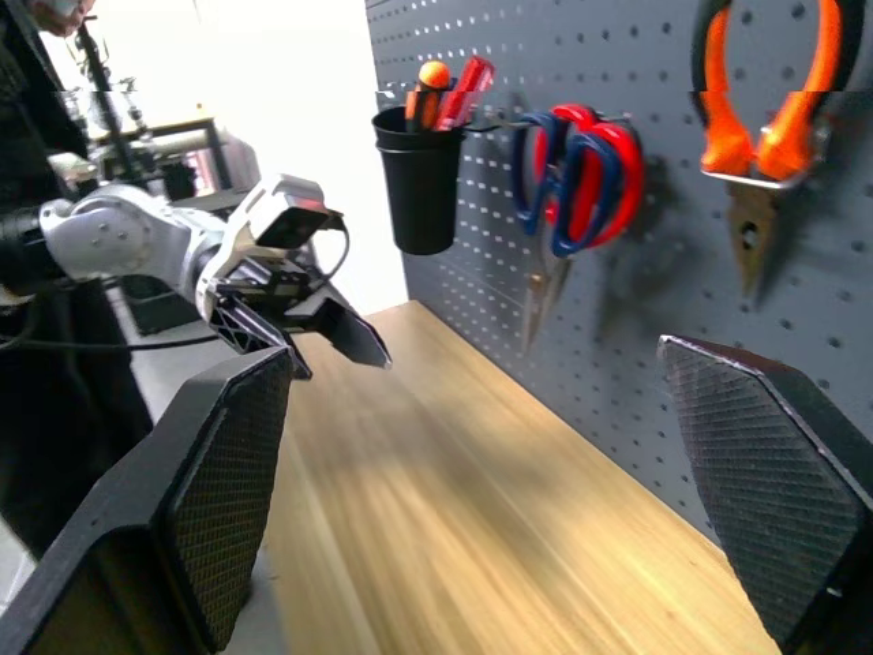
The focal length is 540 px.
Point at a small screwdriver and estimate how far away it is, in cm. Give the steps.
Position in the image: (434, 75)
Opposite edges: (413, 131), (439, 62)
Apparent size = √((439 - 413)² + (131 - 62)²) = 74 px
Actual size ≈ 5.5 cm
Distance = focal length · actual size / apparent size = 540 · 5.5 / 74 = 40.1 cm
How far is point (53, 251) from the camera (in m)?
0.366
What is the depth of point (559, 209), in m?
0.344
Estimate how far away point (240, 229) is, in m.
0.350
